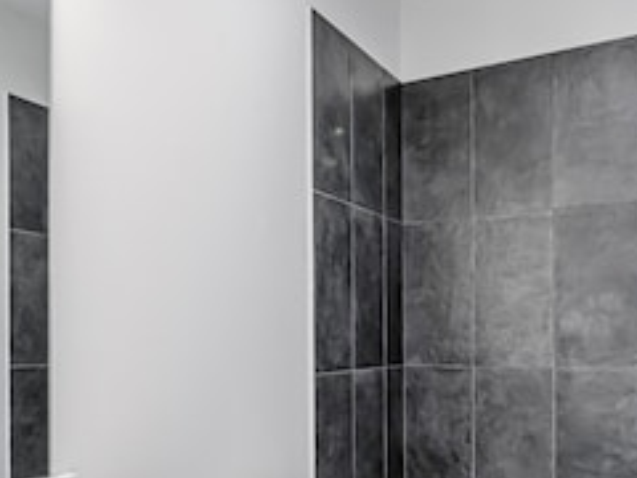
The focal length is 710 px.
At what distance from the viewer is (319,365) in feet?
7.18

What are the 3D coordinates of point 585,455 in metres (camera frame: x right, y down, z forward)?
(0.92, 0.76, 2.46)

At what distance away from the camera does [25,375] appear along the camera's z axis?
1.27 m

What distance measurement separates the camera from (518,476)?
2.55m

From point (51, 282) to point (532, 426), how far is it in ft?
6.12

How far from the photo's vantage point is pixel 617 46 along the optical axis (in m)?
2.61

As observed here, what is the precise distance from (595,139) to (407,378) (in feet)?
3.59

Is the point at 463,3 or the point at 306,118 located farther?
the point at 463,3

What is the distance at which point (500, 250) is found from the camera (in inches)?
106

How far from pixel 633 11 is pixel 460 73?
1.96 ft

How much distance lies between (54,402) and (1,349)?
0.15 metres

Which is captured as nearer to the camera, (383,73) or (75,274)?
(75,274)

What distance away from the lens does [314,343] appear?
2163 mm

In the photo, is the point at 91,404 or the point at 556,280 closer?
the point at 91,404

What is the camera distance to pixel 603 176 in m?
2.56

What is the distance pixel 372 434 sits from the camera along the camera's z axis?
8.26 feet

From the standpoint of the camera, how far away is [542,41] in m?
2.73

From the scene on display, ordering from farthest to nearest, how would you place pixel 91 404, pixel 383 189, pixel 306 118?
pixel 383 189, pixel 306 118, pixel 91 404

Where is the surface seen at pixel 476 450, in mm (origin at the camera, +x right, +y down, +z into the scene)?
(584, 798, 2624)

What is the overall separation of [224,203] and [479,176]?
126 centimetres

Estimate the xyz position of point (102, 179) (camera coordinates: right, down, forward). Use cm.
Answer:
(-44, -11, 145)

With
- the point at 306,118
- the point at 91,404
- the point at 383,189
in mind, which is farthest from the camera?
the point at 383,189

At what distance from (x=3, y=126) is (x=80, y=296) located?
1.12 ft
